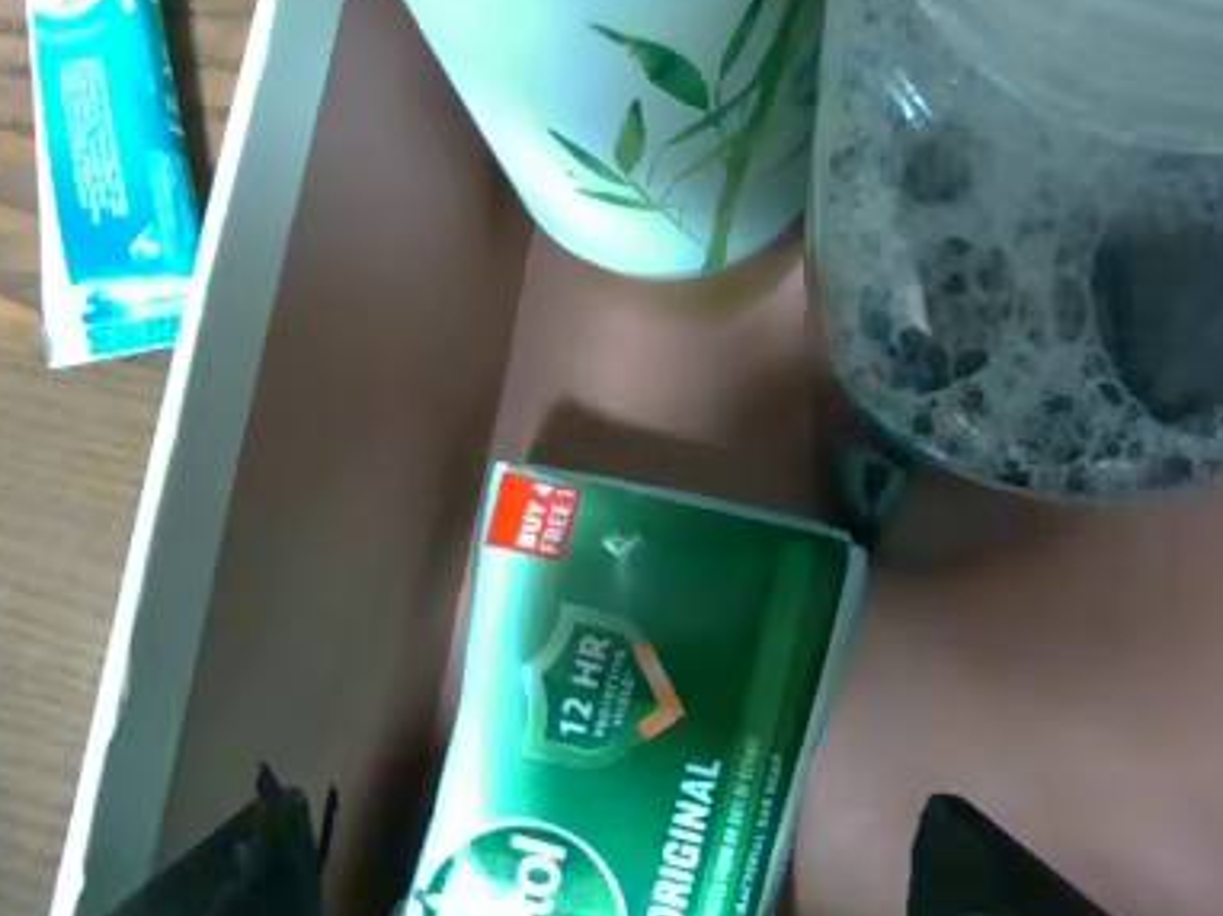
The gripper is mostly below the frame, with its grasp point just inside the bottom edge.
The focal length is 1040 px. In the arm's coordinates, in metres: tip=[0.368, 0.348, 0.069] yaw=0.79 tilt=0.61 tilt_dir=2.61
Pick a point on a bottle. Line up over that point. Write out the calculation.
Bottle: at (1160, 120)
Spot straight below the gripper: (670, 813)
Gap right in the image ≈ 0.039 m
Gap up in the image ≈ 0.051 m
Image right, in the arm's axes = (cos(yaw), sin(yaw)) = (cos(0.79), sin(0.79)) = (0.704, 0.710)
Image up, in the arm's axes = (-sin(yaw), cos(yaw)) = (-0.710, 0.704)
Move = gap right × image right + gap up × image up = 0.039 × (0.704, 0.710) + 0.051 × (-0.710, 0.704) = (-0.009, 0.064) m
New position = tip + move = (0.368, 0.348) + (-0.009, 0.064) = (0.359, 0.412) m
Distance to move = √((-0.009)² + 0.064²) = 0.065 m
Lined up before moving (within 0.02 m)? 0.065 ≥ 0.02, so no
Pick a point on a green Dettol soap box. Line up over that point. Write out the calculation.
Green Dettol soap box: at (664, 603)
Spot straight below the gripper: (670, 813)
Gap right in the image ≈ -0.001 m
Gap up in the image ≈ 0.028 m
Image right, in the arm's axes = (cos(yaw), sin(yaw)) = (cos(0.79), sin(0.79)) = (0.704, 0.710)
Image up, in the arm's axes = (-sin(yaw), cos(yaw)) = (-0.710, 0.704)
Move = gap right × image right + gap up × image up = -0.001 × (0.704, 0.710) + 0.028 × (-0.710, 0.704) = (-0.021, 0.019) m
New position = tip + move = (0.368, 0.348) + (-0.021, 0.019) = (0.347, 0.367) m
Distance to move = √((-0.021)² + 0.019²) = 0.028 m
Lined up before moving (within 0.02 m)? 0.028 ≥ 0.02, so no
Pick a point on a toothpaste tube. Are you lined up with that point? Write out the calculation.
Toothpaste tube: at (116, 168)
Spot straight below the gripper: (670, 813)
Gap right in the image ≈ -0.101 m
Gap up in the image ≈ 0.106 m
Image right, in the arm's axes = (cos(yaw), sin(yaw)) = (cos(0.79), sin(0.79)) = (0.704, 0.710)
Image up, in the arm's axes = (-sin(yaw), cos(yaw)) = (-0.710, 0.704)
Move = gap right × image right + gap up × image up = -0.101 × (0.704, 0.710) + 0.106 × (-0.710, 0.704) = (-0.146, 0.003) m
New position = tip + move = (0.368, 0.348) + (-0.146, 0.003) = (0.222, 0.351) m
Distance to move = √((-0.146)² + 0.003²) = 0.146 m
Lined up (within 0.02 m)? 0.146 ≥ 0.02, so no
